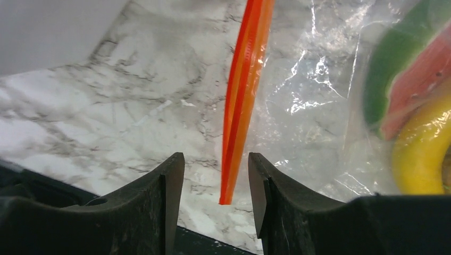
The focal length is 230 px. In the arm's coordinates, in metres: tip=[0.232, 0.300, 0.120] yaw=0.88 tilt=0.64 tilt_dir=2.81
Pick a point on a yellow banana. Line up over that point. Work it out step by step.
Yellow banana: at (423, 141)
Spot straight below the gripper: (245, 119)
Gap right in the picture ~ 0.153 m
Gap up in the picture ~ -0.003 m
Picture right, in the arm's axes = (cos(yaw), sin(yaw)) = (cos(0.88), sin(0.88)) = (0.637, 0.771)
Picture up, in the arm's axes = (-sin(yaw), cos(yaw)) = (-0.771, 0.637)
Move = gap right * picture right + gap up * picture up = 0.153 * (0.637, 0.771) + (-0.003) * (-0.771, 0.637) = (0.100, 0.116) m
Goal = tip + move = (0.232, 0.300) + (0.100, 0.116) = (0.332, 0.416) m
Distance to move = sqrt(0.100**2 + 0.116**2) = 0.153 m
Lined up already (within 0.02 m)? 0.153 >= 0.02, so no
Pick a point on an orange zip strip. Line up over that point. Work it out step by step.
Orange zip strip: at (254, 30)
Spot straight below the gripper: (245, 119)
Gap right in the picture ~ 0.021 m
Gap up in the picture ~ 0.076 m
Picture right, in the arm's axes = (cos(yaw), sin(yaw)) = (cos(0.88), sin(0.88)) = (0.637, 0.771)
Picture up, in the arm's axes = (-sin(yaw), cos(yaw)) = (-0.771, 0.637)
Move = gap right * picture right + gap up * picture up = 0.021 * (0.637, 0.771) + 0.076 * (-0.771, 0.637) = (-0.045, 0.065) m
Goal = tip + move = (0.232, 0.300) + (-0.045, 0.065) = (0.187, 0.365) m
Distance to move = sqrt((-0.045)**2 + 0.065**2) = 0.079 m
Lined up already (within 0.02 m)? 0.079 >= 0.02, so no
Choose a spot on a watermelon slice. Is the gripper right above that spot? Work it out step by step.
Watermelon slice: at (409, 66)
Spot straight below the gripper: (245, 119)
Gap right in the picture ~ 0.127 m
Gap up in the picture ~ 0.055 m
Picture right, in the arm's axes = (cos(yaw), sin(yaw)) = (cos(0.88), sin(0.88)) = (0.637, 0.771)
Picture up, in the arm's axes = (-sin(yaw), cos(yaw)) = (-0.771, 0.637)
Move = gap right * picture right + gap up * picture up = 0.127 * (0.637, 0.771) + 0.055 * (-0.771, 0.637) = (0.038, 0.133) m
Goal = tip + move = (0.232, 0.300) + (0.038, 0.133) = (0.270, 0.433) m
Distance to move = sqrt(0.038**2 + 0.133**2) = 0.138 m
Lined up (within 0.02 m)? 0.138 >= 0.02, so no
